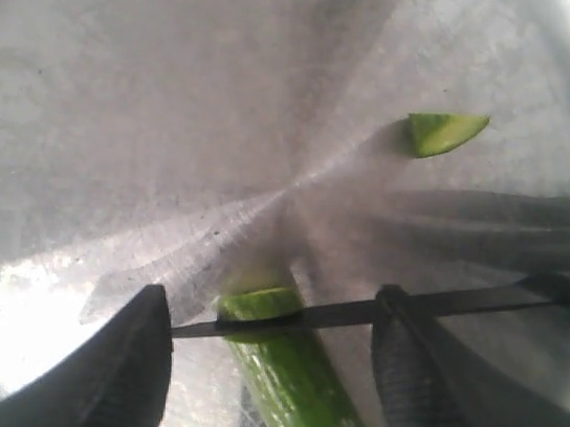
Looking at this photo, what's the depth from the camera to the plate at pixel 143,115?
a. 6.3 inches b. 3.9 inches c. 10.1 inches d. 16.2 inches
a.
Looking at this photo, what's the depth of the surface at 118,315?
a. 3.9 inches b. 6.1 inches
a.
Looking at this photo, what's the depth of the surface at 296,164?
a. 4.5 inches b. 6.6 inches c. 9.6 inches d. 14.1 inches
b.
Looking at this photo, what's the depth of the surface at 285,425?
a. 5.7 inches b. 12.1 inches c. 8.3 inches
a.
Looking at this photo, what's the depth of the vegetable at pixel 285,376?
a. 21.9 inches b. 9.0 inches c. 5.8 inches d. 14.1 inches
c.
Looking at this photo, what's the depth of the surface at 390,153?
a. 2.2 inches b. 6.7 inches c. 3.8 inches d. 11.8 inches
b.
